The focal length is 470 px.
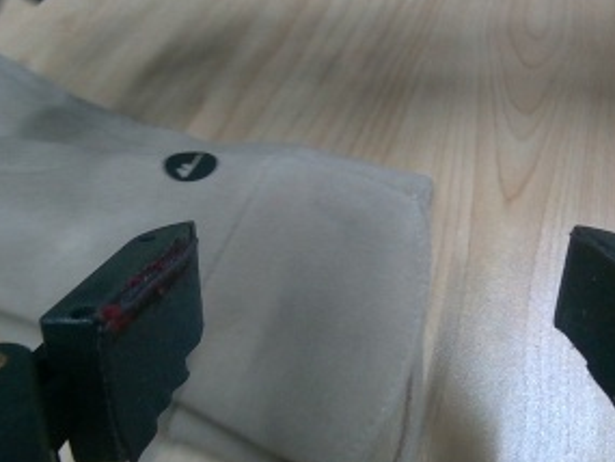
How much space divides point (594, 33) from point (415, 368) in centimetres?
18.1

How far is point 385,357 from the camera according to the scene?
0.132m

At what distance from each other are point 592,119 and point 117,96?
19.7 centimetres

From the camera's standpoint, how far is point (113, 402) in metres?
0.067

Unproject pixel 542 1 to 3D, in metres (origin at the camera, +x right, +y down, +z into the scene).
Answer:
(0.116, -0.113, 0.223)

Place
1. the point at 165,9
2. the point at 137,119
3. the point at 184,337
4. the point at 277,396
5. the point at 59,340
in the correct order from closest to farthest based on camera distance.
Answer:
the point at 59,340 → the point at 184,337 → the point at 277,396 → the point at 137,119 → the point at 165,9

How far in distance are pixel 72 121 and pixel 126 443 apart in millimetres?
154

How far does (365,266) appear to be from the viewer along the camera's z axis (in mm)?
145

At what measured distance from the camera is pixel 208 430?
12.7 cm

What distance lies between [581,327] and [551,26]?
17.9cm

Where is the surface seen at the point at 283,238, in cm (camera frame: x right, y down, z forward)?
(-0.7, 0.2, 14.6)

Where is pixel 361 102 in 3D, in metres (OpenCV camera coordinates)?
(0.023, -0.053, 0.193)

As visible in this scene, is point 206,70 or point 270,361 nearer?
point 270,361

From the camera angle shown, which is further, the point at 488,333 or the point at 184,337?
the point at 488,333

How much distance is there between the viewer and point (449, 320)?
0.453ft

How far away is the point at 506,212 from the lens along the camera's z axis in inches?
6.21

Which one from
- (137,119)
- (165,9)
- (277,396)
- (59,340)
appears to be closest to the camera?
(59,340)

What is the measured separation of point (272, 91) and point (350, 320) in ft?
0.362

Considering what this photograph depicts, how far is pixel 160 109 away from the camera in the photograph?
0.201 metres

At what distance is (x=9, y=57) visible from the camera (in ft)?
0.746

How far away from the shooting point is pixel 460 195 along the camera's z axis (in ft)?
0.536

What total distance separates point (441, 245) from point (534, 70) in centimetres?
10.1

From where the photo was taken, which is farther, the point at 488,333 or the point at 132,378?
the point at 488,333
